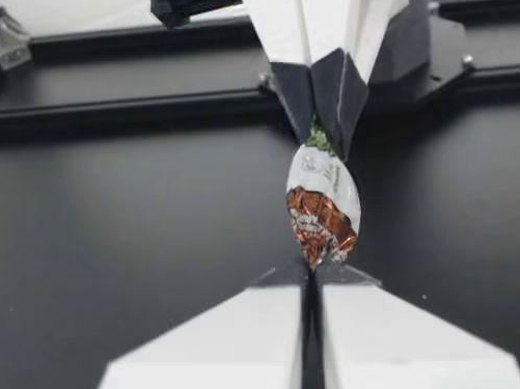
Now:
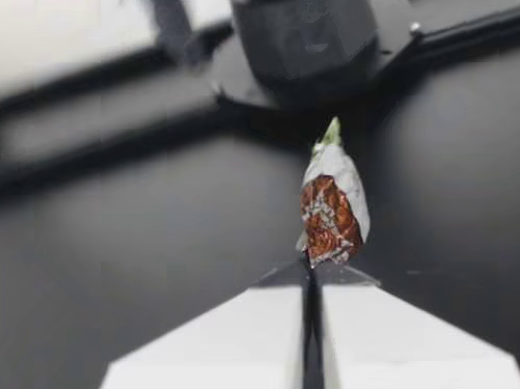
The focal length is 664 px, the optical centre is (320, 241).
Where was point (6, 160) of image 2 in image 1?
[34, 103]
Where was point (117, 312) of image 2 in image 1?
[120, 279]
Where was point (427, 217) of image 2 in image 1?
[448, 250]
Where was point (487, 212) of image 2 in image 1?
[509, 258]
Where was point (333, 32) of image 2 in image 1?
[389, 48]
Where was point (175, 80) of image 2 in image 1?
[219, 60]
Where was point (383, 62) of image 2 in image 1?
[432, 87]
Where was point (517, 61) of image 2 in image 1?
out of view
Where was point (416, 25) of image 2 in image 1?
[469, 58]
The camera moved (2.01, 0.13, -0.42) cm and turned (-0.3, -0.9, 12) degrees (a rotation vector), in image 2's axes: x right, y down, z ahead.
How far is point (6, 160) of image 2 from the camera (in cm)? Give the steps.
Same point in image 1: (34, 103)
Lens distortion: small
With the camera's turn undone = (34, 103) rotated by (0.3, 0.9, -12) degrees = (23, 161)
Parallax in x = 23 − 6 = 17 px
Pixels from centre = 23 − 320 = -297 px
Depth = (focal length × move right − pixels from centre × move ahead) ÷ parallax = (664 × 2.01 − (-297) × (-0.42)) ÷ 17 = (1334.64 − 124.74) ÷ 17 = 1209.9 ÷ 17 = 71.2 cm
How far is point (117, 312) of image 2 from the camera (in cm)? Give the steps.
Same point in image 1: (120, 279)
Lens distortion: small
With the camera's turn undone = (120, 279) rotated by (0.3, 0.9, -12) degrees = (143, 315)
Parallax in x = 143 − 117 = 26 px
Pixels from centre = 143 − 320 = -177 px
Depth = (focal length × move right − pixels from centre × move ahead) ÷ parallax = (664 × 2.01 − (-177) × (-0.42)) ÷ 26 = (1334.64 − 74.34) ÷ 26 = 1260.3 ÷ 26 = 48.5 cm
